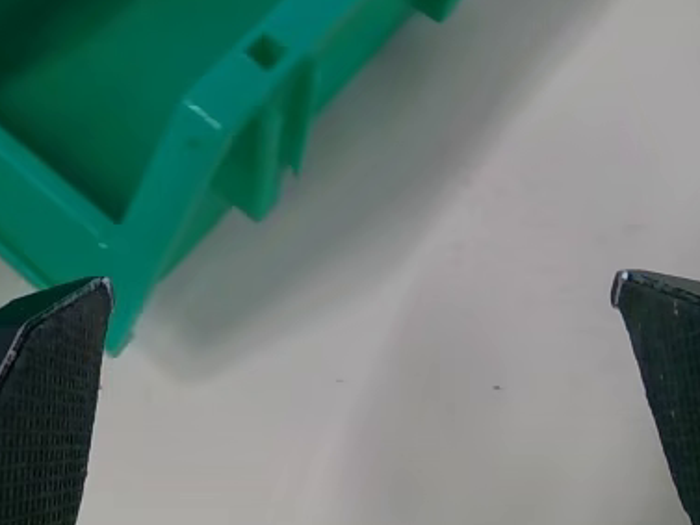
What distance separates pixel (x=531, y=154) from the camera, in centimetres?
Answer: 24.2 cm
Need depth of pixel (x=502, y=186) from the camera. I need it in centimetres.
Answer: 23.5 cm
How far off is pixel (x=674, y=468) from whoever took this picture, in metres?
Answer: 0.095 m
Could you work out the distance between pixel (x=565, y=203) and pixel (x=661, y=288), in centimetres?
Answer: 14.3 cm
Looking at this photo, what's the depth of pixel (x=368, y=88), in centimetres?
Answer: 24.0 cm
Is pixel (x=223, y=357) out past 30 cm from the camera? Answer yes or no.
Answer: No
